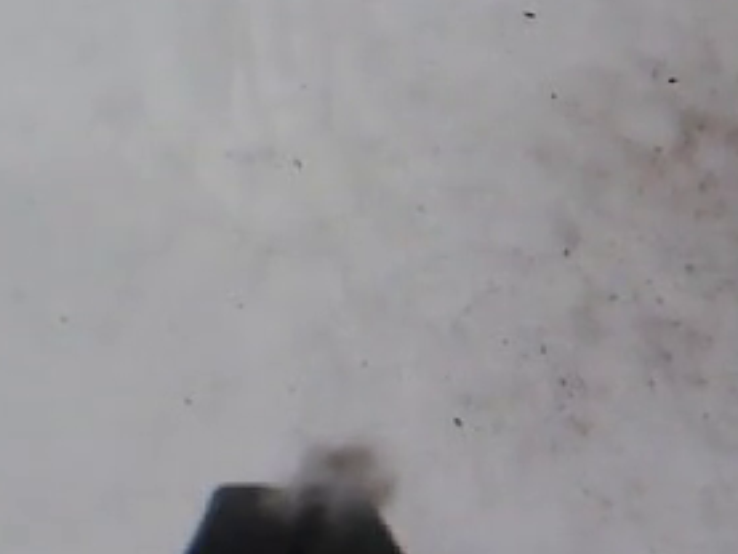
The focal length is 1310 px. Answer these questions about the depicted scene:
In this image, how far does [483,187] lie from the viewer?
0.944 feet

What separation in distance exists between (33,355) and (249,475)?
0.044 m

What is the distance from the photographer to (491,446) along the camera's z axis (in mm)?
251

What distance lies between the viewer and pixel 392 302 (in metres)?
0.263

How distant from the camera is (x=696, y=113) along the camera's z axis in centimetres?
32.2

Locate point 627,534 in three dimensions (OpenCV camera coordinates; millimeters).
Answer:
(47, 47, 249)

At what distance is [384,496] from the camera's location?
0.238 metres

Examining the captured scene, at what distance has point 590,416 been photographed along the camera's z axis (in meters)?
0.261

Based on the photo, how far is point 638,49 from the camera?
329 millimetres

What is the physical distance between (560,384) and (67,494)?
0.099 metres

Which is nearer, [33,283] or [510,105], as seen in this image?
[33,283]

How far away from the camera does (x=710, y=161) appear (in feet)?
1.027

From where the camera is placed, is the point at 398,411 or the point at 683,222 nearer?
the point at 398,411

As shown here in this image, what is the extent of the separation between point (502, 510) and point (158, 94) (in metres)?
0.111

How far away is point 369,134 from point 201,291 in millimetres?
59

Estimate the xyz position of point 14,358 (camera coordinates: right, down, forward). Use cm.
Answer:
(-6.3, 1.5, 23.2)

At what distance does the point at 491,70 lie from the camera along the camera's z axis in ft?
1.017

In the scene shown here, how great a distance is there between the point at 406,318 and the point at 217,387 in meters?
0.043

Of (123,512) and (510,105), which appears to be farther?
(510,105)

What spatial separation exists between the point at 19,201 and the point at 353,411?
3.00 inches

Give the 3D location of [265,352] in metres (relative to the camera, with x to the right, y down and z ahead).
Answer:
(-0.020, 0.014, 0.248)
